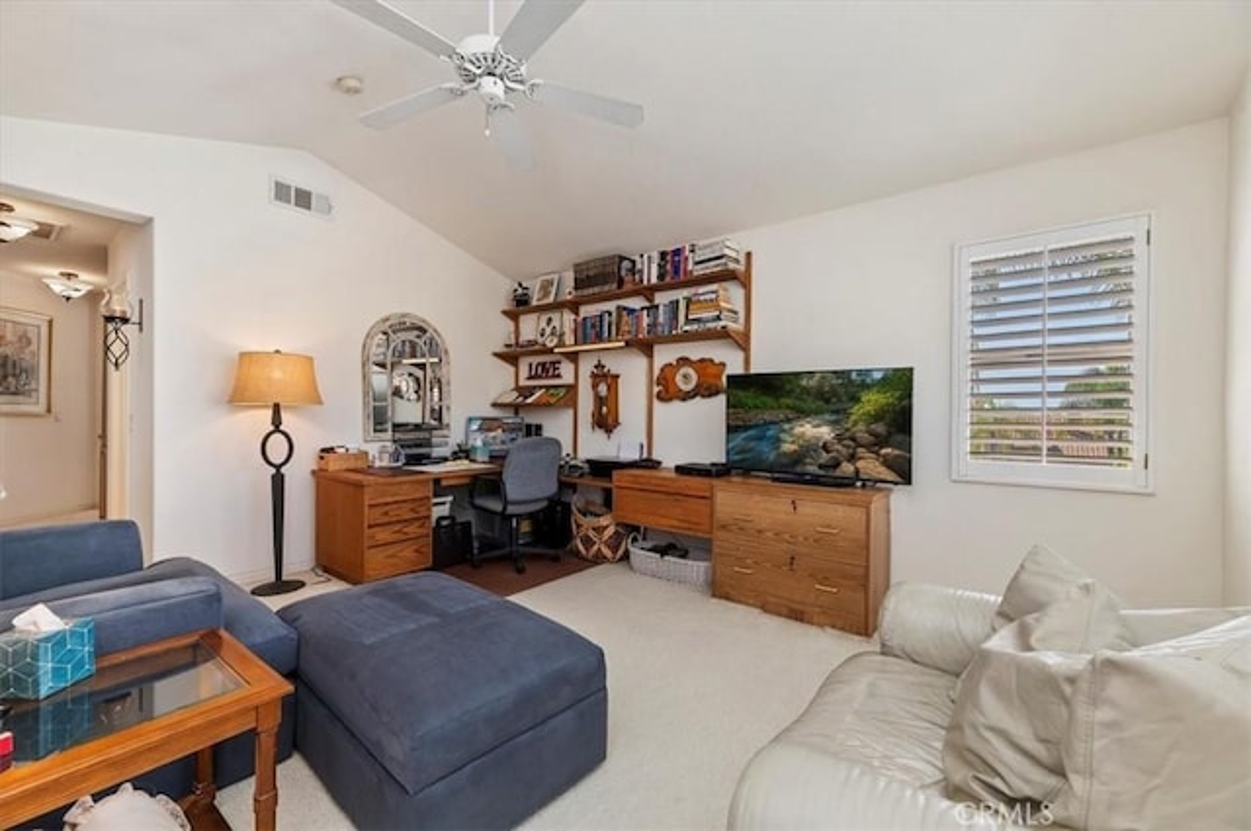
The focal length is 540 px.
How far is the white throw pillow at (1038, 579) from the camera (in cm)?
133.1
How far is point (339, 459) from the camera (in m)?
3.84
